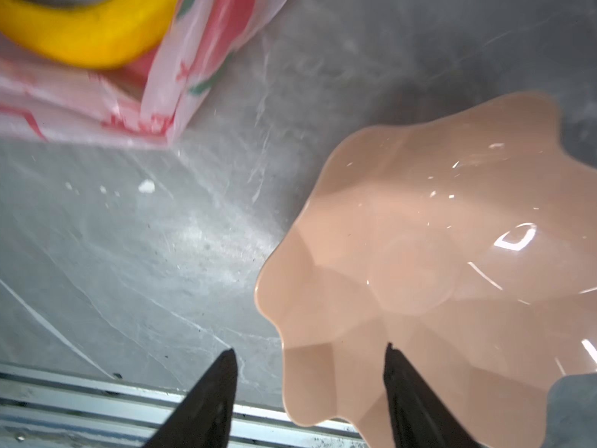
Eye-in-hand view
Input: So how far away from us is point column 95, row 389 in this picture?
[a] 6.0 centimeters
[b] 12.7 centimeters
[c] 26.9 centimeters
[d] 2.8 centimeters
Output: [c] 26.9 centimeters
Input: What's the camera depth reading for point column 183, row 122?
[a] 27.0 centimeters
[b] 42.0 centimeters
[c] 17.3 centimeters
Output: [c] 17.3 centimeters
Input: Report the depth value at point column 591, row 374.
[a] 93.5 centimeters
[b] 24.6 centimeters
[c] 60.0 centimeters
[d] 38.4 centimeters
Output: [b] 24.6 centimeters
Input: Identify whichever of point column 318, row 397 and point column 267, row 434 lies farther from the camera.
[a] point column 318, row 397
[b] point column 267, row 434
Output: [b] point column 267, row 434
